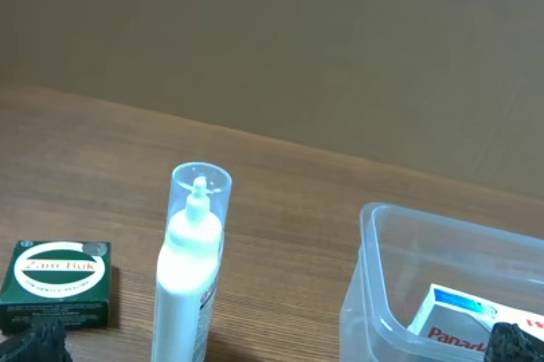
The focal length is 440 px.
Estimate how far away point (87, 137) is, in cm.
50.8
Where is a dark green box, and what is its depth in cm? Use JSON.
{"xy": [55, 288], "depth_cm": 27.5}
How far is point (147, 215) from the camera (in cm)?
40.5
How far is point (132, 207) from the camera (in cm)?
41.0
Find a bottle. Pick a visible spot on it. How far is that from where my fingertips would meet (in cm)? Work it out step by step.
Where the fingertips would meet: pixel (274, 344), depth ≈ 9.5 cm
Bottle: pixel (190, 255), depth ≈ 21.2 cm
Forward = object depth - fingertip depth = 21.2 - 9.5 = 11.7 cm
Right of the fingertips ≈ -4.2 cm
Down from the fingertips ≈ -0.2 cm
Straight-line distance = sqrt(forward^2 + right^2 + down^2) = sqrt(11.7^2 + (-4.2)^2 + (-0.2)^2) = 12.4 cm
